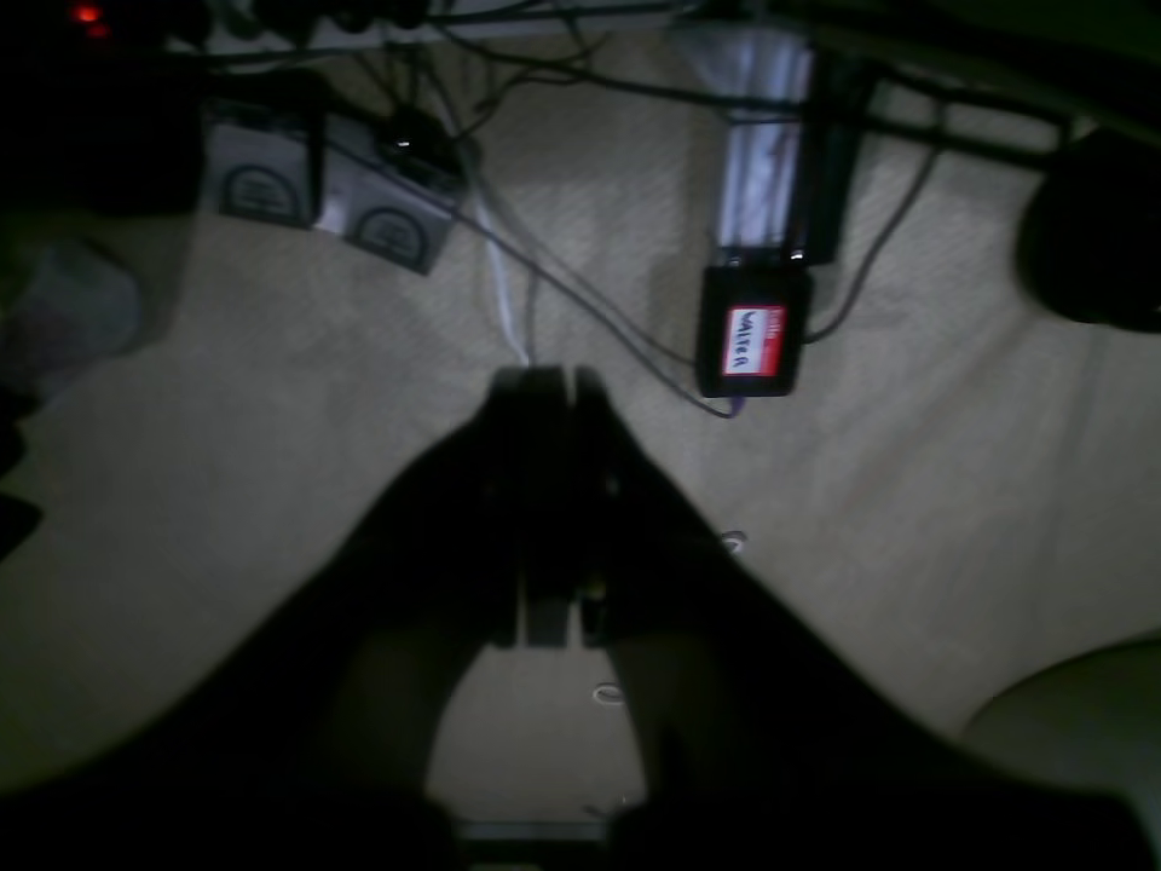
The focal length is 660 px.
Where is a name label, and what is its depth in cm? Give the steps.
Position in the image: (752, 346)
Opposite edges: (749, 375), (758, 306)
Apparent span = sqrt((758 - 749)^2 + (375 - 306)^2) = 70 px
Actual span: about 6.4 cm
Depth = focal length * actual span / apparent span = 660 * 6.4 / 70 = 60.3 cm
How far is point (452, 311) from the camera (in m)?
0.67
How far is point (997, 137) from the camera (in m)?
0.57
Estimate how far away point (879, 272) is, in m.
0.65
